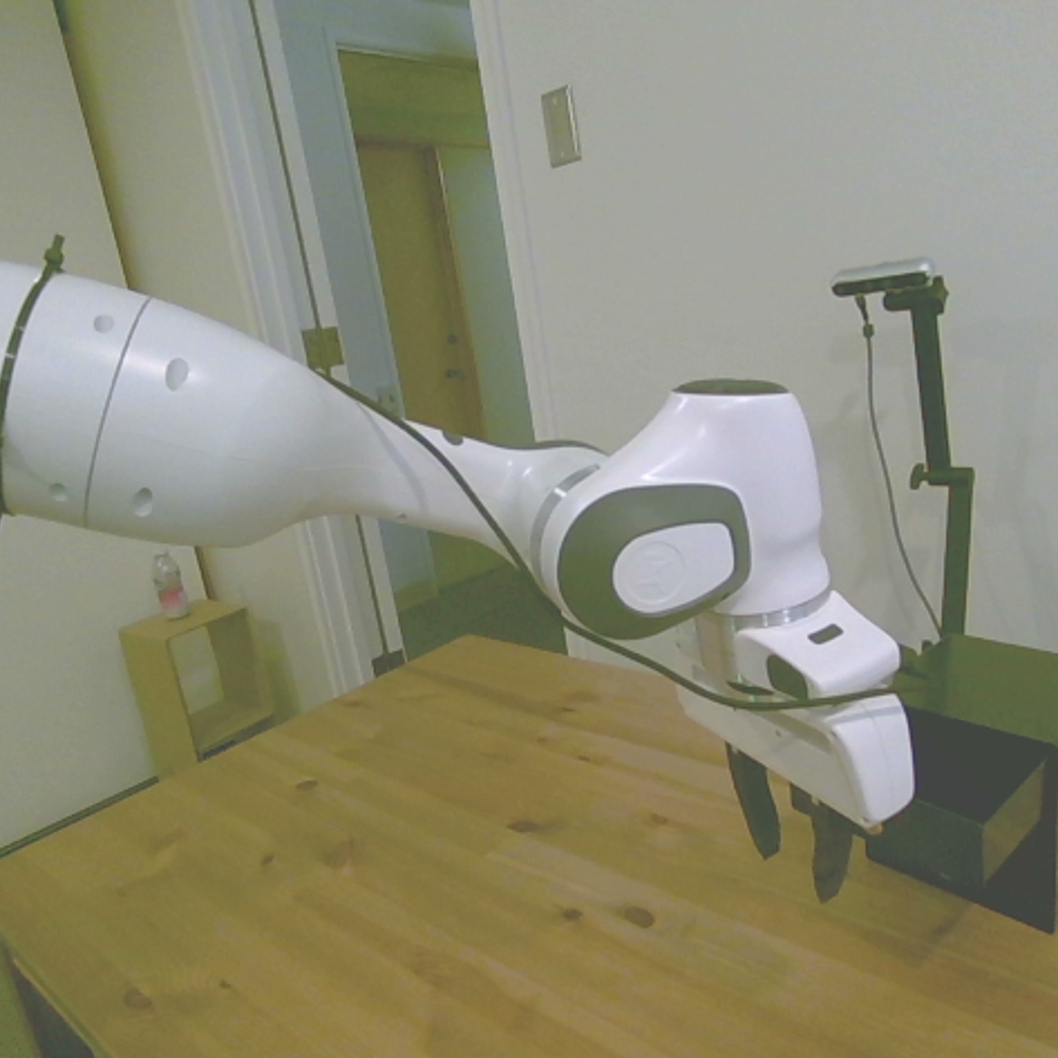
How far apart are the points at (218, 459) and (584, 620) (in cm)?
19.9
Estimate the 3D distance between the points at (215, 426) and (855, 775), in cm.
37.1
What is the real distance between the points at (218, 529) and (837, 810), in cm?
39.3
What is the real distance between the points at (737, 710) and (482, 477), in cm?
22.8
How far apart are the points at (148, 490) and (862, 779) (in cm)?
38.5
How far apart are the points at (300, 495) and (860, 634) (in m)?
0.315
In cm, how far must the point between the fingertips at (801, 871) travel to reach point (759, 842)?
3.5
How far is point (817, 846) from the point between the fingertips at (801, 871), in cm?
6.1
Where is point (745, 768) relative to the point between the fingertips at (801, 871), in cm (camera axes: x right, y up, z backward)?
-3.9, 7.2, 0.0
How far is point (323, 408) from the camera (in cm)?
42.8
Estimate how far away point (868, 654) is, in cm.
49.5
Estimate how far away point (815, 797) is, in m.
0.553
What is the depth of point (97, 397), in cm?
35.6
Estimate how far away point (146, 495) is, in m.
0.370
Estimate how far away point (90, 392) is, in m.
0.355
